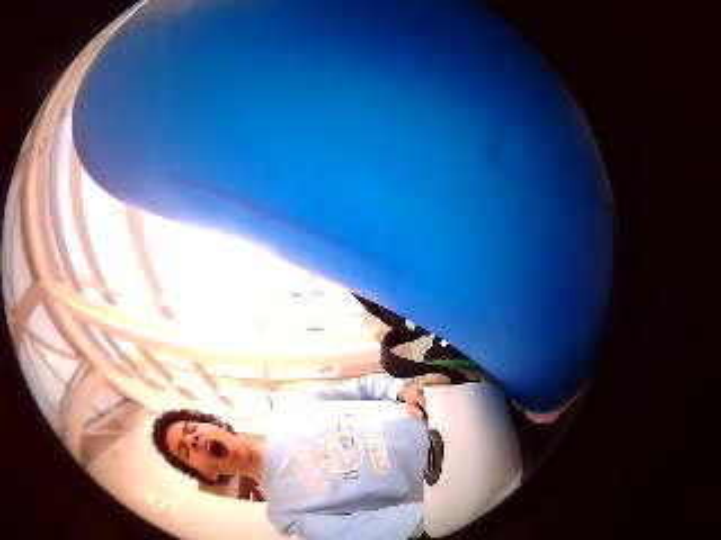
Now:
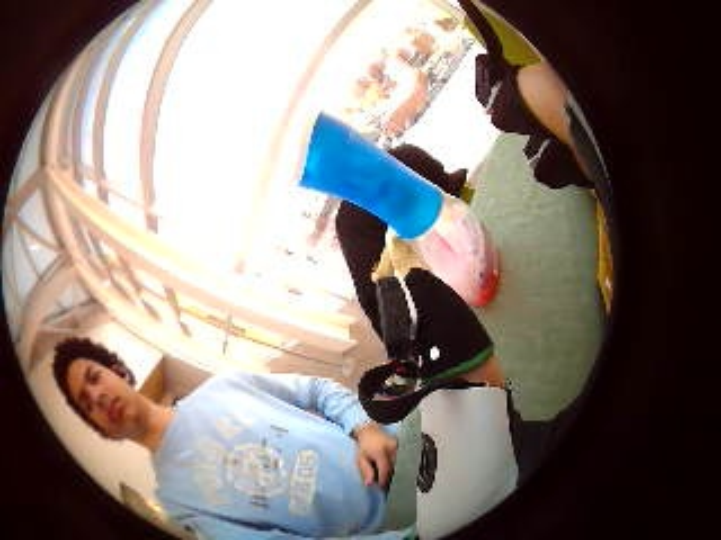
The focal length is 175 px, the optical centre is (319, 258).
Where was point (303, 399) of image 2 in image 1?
[355, 394]
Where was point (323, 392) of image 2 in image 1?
[368, 382]
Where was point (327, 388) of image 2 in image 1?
[367, 380]
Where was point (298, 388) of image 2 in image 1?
[349, 387]
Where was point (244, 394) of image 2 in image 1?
[309, 406]
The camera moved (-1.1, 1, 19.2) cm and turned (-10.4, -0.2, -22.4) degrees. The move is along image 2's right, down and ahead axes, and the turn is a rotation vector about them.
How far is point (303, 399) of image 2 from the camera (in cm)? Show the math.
Same point in image 1: (355, 394)
Lens distortion: too large to triangulate
Depth by eye ≈ 39.4 cm
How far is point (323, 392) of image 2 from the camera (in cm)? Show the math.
Same point in image 1: (368, 382)
Lens distortion: too large to triangulate
Depth by eye ≈ 40.0 cm
